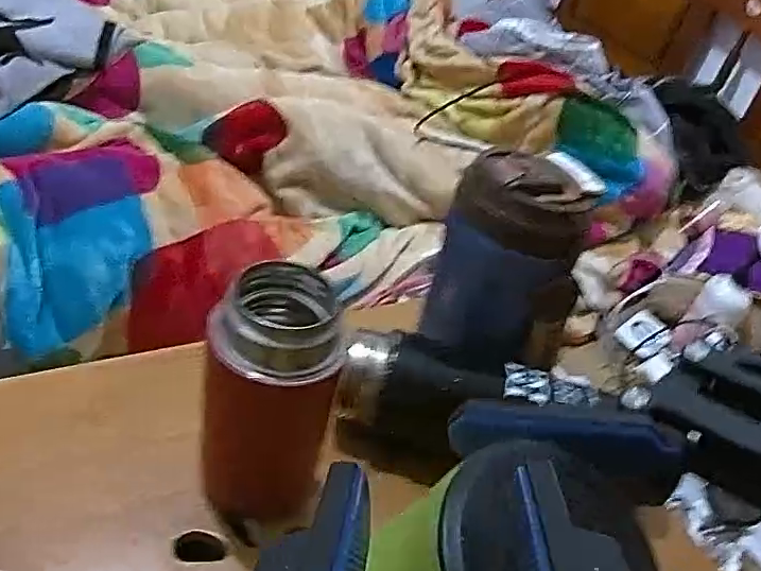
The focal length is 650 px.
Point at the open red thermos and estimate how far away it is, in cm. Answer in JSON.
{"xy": [272, 397], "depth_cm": 25.2}
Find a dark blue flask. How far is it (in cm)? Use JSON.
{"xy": [500, 259], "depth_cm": 35.6}
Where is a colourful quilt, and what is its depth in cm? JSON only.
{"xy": [22, 185], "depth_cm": 47.2}
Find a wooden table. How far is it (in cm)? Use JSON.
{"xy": [75, 461], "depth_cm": 30.0}
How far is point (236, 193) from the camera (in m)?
0.612
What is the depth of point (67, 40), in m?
0.643
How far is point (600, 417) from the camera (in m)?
0.161
